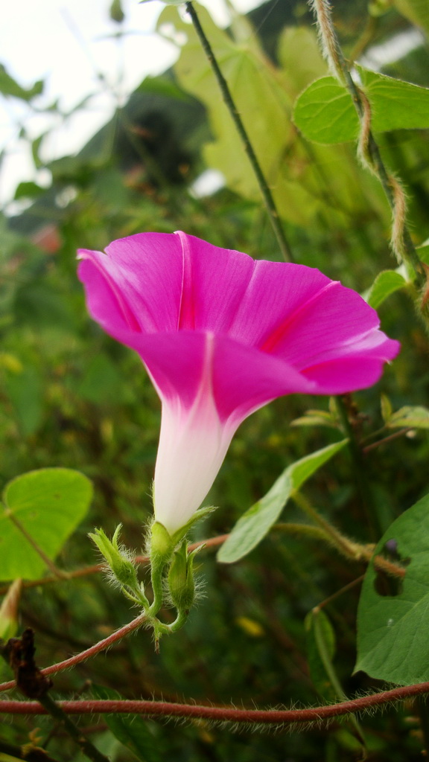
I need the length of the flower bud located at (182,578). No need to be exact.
0.01 meters.
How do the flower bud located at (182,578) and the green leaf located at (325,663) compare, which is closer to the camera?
The flower bud.
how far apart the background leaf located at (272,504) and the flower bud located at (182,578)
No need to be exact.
0.04 meters.
